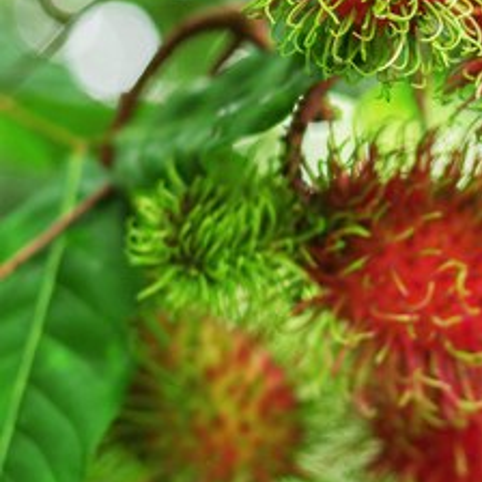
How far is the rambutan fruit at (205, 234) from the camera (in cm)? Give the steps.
Edge pixels: (126, 236), (298, 236)
True size ≈ 3.0 cm
Apparent size = 298 - 126 = 172 px
Focal length ≈ 3070 px
Depth = focal length · true size / apparent size = 3070 · 3.0 / 172 = 53.5 cm
